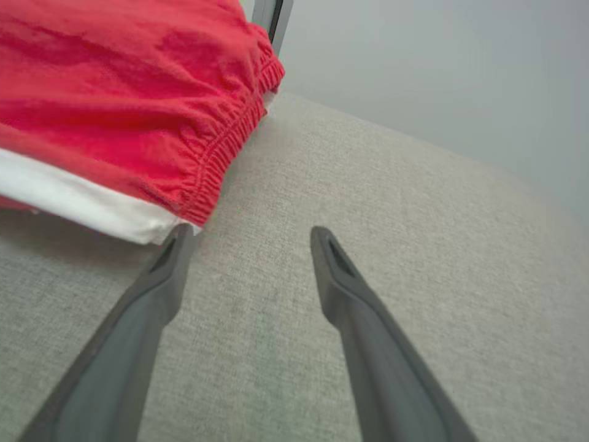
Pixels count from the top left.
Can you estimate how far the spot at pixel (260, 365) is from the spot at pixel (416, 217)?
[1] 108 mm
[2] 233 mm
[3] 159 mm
3
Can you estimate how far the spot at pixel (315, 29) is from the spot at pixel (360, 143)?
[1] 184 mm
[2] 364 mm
2
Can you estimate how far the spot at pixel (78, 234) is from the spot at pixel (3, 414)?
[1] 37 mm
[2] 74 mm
2
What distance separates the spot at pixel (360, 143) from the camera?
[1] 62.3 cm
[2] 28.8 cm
2
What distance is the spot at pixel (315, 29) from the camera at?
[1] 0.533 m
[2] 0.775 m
1
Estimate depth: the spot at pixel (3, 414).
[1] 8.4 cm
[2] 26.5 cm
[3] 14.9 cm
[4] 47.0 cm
1
